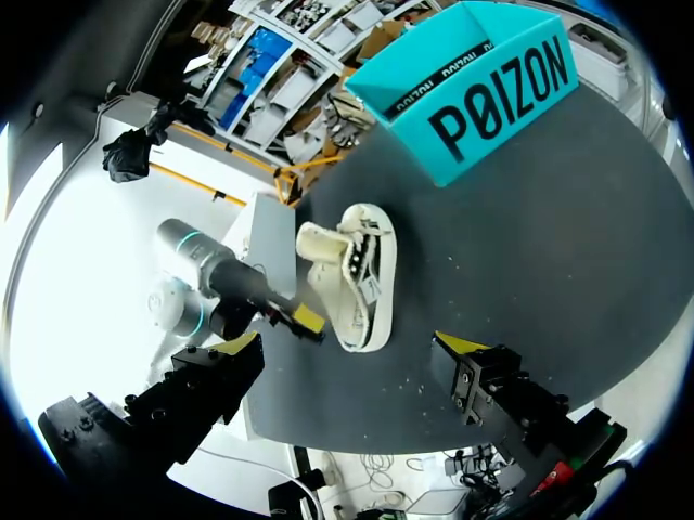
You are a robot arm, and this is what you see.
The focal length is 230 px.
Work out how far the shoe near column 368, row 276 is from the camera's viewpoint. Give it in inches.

13.4 inches

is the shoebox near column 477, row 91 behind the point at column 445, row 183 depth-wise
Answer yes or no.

no

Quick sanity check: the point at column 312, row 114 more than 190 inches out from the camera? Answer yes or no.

no

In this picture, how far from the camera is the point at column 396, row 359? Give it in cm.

31.9 centimetres

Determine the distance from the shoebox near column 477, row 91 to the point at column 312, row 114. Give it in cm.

234.2 centimetres

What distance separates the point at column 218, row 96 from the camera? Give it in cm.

183.1 centimetres

